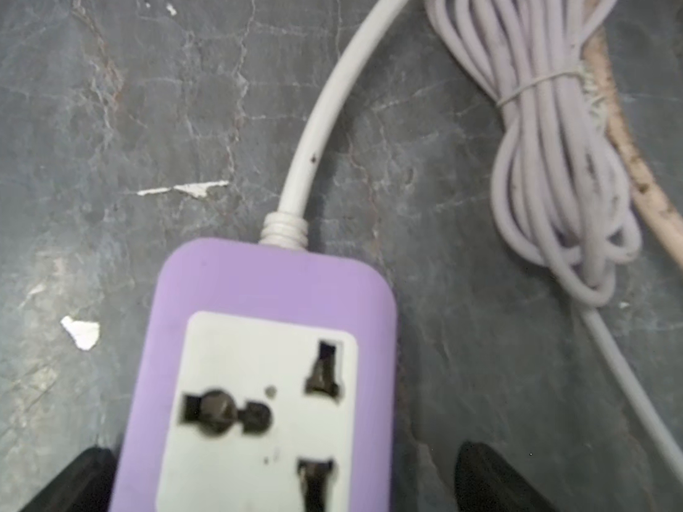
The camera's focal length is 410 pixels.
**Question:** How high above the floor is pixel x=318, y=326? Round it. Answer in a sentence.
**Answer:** Measured up from the floor, pixel x=318, y=326 is at 1 inch.

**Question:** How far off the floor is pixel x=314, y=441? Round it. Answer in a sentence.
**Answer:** Relative to the floor, the height of pixel x=314, y=441 is 1 inch.

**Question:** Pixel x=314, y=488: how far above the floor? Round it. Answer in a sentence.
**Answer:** Relative to the floor, the height of pixel x=314, y=488 is 1 inch.

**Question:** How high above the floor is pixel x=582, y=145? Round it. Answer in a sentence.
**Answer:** Relative to the floor, the height of pixel x=582, y=145 is 1 inch.

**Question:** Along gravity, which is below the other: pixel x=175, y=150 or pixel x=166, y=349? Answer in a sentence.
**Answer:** Of pixel x=175, y=150 and pixel x=166, y=349, pixel x=175, y=150 is lower.

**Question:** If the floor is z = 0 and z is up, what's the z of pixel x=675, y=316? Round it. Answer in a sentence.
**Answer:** Measured up from the floor, pixel x=675, y=316 is at 0 inches.

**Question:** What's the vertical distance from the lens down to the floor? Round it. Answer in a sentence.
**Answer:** The camera is 4 inches above the floor.

